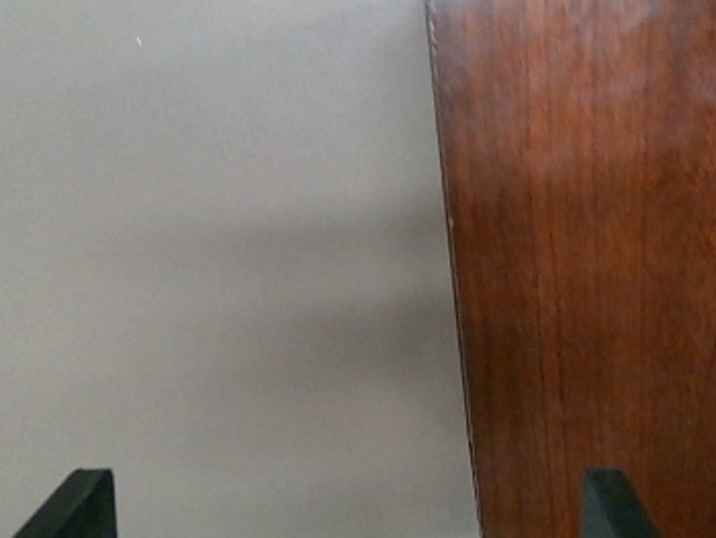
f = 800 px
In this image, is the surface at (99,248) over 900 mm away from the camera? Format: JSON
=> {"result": false}
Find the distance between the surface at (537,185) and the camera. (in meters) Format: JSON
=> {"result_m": 0.353}
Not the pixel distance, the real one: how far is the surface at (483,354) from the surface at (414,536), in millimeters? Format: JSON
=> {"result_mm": 321}
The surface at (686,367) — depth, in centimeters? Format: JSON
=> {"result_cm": 37.5}
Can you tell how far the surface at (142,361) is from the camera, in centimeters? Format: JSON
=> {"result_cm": 62.0}
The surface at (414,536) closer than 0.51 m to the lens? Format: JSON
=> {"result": false}
